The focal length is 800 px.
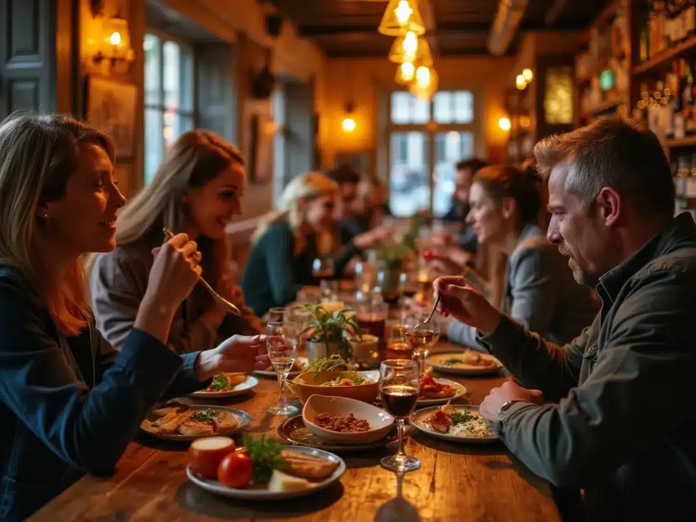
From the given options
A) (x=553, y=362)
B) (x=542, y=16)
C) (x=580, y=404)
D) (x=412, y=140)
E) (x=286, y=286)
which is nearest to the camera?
(x=580, y=404)

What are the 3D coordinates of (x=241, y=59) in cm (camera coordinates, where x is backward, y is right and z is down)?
(-788, -104, -198)

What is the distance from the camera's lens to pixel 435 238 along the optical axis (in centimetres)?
494

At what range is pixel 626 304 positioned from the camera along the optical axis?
1503mm

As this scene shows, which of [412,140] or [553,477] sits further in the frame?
[412,140]

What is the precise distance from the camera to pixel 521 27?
9834 mm

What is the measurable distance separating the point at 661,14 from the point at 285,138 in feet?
22.6

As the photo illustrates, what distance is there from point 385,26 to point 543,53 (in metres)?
6.10

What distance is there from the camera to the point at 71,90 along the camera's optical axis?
4.42 metres

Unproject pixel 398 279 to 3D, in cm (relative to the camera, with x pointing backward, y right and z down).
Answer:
(-422, 27, 10)

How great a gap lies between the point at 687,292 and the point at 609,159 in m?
0.31

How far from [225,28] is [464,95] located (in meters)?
6.21

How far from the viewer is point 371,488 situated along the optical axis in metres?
1.50

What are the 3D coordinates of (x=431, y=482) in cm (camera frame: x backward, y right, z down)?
(-155, 16, 43)

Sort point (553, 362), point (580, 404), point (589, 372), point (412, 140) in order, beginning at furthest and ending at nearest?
point (412, 140) → point (553, 362) → point (589, 372) → point (580, 404)

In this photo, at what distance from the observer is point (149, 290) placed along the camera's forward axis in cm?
161

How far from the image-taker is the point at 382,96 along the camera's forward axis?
12.9 meters

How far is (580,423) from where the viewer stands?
1405 millimetres

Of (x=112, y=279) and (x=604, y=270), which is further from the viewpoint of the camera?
(x=112, y=279)

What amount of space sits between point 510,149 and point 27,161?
10.2 metres

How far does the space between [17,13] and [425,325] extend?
3115mm

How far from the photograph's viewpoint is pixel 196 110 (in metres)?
7.75

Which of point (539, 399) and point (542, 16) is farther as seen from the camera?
point (542, 16)
